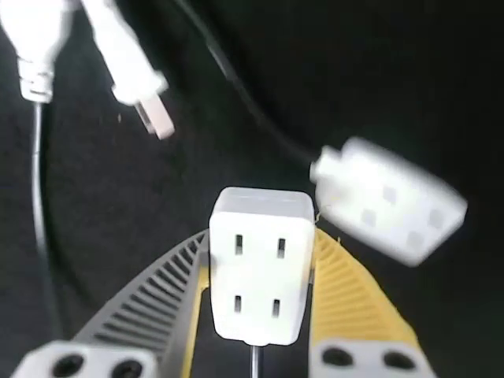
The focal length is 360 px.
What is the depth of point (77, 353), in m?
0.073
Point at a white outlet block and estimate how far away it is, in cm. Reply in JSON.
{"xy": [261, 227], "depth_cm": 10.9}
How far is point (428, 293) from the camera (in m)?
0.183
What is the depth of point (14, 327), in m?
0.197
